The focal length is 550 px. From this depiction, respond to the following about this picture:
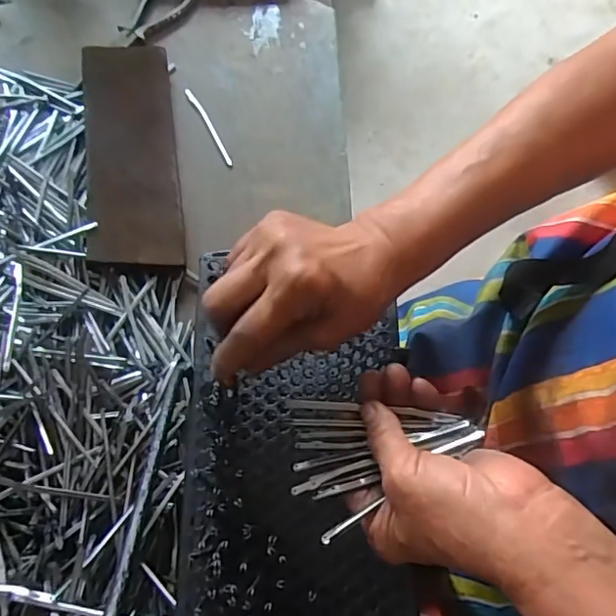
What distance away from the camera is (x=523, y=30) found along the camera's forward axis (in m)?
1.292

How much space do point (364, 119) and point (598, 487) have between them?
1.046 meters

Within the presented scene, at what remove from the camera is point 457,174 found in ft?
1.103

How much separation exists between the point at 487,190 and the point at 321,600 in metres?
0.265

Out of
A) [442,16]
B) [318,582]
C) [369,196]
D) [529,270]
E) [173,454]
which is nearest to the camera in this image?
[318,582]

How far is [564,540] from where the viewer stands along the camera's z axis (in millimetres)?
248

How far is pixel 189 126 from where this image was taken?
1.854ft

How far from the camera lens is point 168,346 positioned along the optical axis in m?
0.469

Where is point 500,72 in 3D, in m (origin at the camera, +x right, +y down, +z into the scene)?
(0.443, -0.542, 1.264)

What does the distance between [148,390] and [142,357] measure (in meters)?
0.040

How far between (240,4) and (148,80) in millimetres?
148

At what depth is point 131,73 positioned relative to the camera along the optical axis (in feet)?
1.856

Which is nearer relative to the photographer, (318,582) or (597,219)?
(318,582)

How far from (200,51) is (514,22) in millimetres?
1008

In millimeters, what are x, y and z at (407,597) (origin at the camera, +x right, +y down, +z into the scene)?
(60, 174, 329)

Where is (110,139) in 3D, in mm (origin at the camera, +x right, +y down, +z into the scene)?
(-192, -163, 531)

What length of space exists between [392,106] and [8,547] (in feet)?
3.667

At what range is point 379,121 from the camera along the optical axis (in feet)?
3.919

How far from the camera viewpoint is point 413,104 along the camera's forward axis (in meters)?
1.224

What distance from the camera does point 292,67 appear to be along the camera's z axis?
595 millimetres

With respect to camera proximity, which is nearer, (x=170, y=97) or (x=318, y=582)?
(x=318, y=582)

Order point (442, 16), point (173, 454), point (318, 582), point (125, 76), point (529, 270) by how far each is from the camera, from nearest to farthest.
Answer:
point (318, 582) → point (529, 270) → point (173, 454) → point (125, 76) → point (442, 16)

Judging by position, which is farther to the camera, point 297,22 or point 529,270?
point 297,22
